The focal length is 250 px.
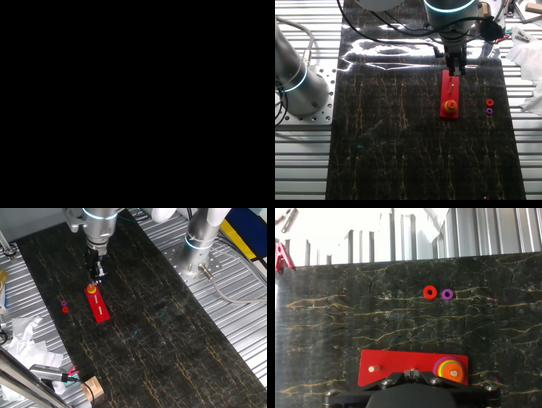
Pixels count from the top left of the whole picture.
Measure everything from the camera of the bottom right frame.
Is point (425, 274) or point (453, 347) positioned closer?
point (453, 347)

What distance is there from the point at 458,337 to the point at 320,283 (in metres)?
0.265

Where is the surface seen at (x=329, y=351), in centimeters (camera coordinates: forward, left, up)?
(43.8, 13.5, -7.4)

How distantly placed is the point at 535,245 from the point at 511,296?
0.367 ft

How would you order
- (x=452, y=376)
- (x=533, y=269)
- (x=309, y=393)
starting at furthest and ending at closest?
(x=533, y=269) → (x=309, y=393) → (x=452, y=376)

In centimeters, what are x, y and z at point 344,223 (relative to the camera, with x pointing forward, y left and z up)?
(48.2, 12.1, 16.0)

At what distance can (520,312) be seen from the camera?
1.438ft

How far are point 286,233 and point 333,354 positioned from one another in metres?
0.248

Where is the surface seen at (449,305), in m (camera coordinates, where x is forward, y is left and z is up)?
(0.446, -0.073, 0.005)

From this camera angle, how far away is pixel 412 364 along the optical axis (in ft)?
1.378

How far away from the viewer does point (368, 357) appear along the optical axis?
0.423m

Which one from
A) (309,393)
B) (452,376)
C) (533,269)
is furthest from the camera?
(533,269)

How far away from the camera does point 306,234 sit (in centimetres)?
48.1

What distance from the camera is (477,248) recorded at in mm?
467

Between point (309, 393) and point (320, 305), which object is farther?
point (320, 305)

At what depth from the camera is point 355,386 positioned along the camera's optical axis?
42.5cm

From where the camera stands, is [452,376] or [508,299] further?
[508,299]

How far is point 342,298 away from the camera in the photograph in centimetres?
45.5

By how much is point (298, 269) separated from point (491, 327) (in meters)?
0.364

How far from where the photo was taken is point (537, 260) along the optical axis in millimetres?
456

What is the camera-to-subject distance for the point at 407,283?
0.457m

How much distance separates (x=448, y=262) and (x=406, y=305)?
0.112 m

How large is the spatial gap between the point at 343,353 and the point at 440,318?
17.9cm
